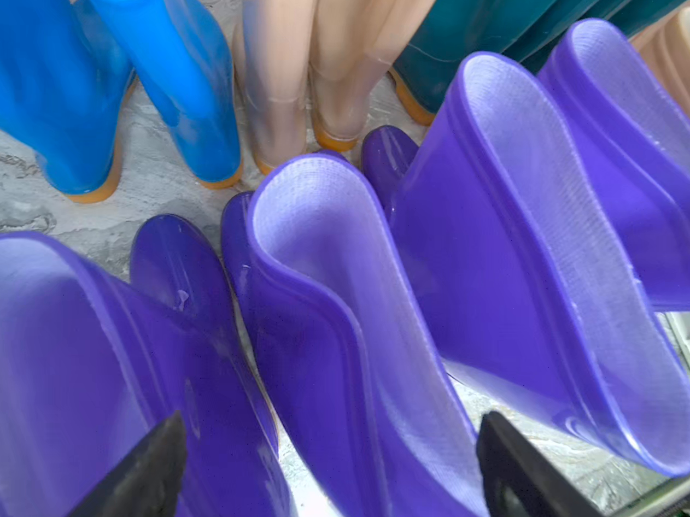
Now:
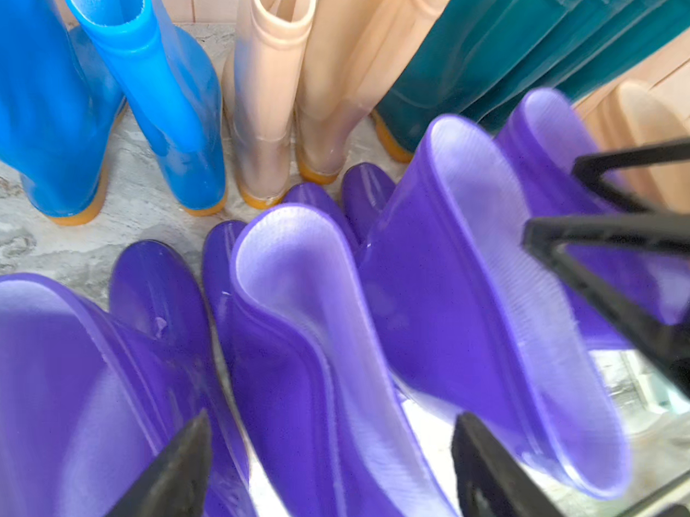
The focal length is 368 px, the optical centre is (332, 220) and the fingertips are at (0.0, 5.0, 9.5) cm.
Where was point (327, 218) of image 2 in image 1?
[352, 169]
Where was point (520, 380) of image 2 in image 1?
[574, 345]
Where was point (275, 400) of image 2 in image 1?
[302, 371]
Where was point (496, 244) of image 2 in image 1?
[540, 196]
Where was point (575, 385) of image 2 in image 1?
[635, 349]
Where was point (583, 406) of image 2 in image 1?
[645, 373]
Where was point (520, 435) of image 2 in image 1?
[575, 407]
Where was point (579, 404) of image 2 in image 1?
[640, 371]
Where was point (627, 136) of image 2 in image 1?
out of view
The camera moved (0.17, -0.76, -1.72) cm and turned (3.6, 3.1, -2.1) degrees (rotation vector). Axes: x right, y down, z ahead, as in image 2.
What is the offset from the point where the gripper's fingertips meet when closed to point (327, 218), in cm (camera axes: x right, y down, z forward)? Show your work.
Same point in image 1: (352, 169)
Lens distortion: small, but non-square pixels can throw off triangulation
Depth by eye: about 14.6 cm
Right of the camera = (x - centre x) * depth / focal length = (327 - 332) * 14.6 / 368 = -0.2 cm
Down from the camera = (y - centre y) * depth / focal length = (218 - 220) * 14.6 / 368 = -0.1 cm
From the fingertips = (right, down, depth) - fingertips = (-0.2, -0.1, 14.6) - (0.0, 5.0, 9.5) = (-0.2, -5.1, 5.1) cm
If I closed now, would that point be between the fingertips? no
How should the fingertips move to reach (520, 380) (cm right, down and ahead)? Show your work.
Same point in image 1: (574, 345)
Lens distortion: small
Corrected for the turn = (574, 345) rotated by (-3.6, -3.1, 2.1) degrees = (547, 375)
Disparity in x = 547 - 520 = 27 px
Pixels from centre = 547 - 332 = 215 px
Depth = (focal length * move right - pixels from centre * move ahead) / disparity = (368 * 0.17 - 215 * (-1.72)) / 27 = (62.56 - (-369.8)) / 27 = 432.36 / 27 = 16.0 cm
Right of the camera: about 8.2 cm
Down from the camera: about 6.5 cm
From the fingertips = (right, down, depth) - fingertips = (8.2, 6.5, 16.0) - (0.0, 5.0, 9.5) = (8.2, 1.5, 6.5) cm
If I closed now, would that point be between the fingertips? no
